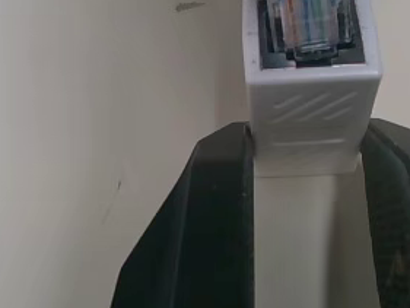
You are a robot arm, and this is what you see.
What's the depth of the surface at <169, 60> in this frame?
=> 4.9 inches
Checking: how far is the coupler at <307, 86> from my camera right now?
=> 3.2 inches
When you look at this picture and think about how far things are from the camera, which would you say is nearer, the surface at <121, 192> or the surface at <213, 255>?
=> the surface at <213, 255>
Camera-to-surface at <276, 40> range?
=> 3.3 inches
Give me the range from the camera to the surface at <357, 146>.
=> 3.8 inches
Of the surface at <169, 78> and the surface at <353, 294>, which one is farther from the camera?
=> the surface at <169, 78>
